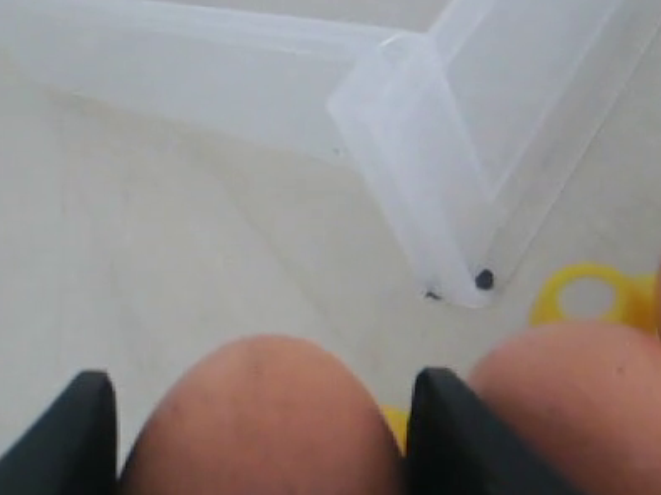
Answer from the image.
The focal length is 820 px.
**Question:** So how far away from us is the spot at (x=517, y=459) in this picture? I need it in metres. No need to be exact.
**Answer:** 0.09 meters

**Question:** Does the camera see the spot at (x=353, y=169) from a shorter distance than the spot at (x=511, y=360)? Write 1 for yes and 0 for no.
**Answer:** 0

**Question:** How far away does the spot at (x=452, y=12) sit from the point where this was shot? I need it in metres. No need to be exact.
**Answer:** 0.19 meters

**Question:** Pick the farther one: the spot at (x=116, y=325) or the spot at (x=471, y=176).
**Answer:** the spot at (x=116, y=325)

**Question:** For this image, determine the depth of the spot at (x=122, y=442). I need it in metres. No need to be exact.
**Answer:** 0.23 meters

**Question:** Next, the distance between the spot at (x=511, y=360) and the spot at (x=116, y=325). I need it in metres. No need to be exact.
**Answer:** 0.16 meters

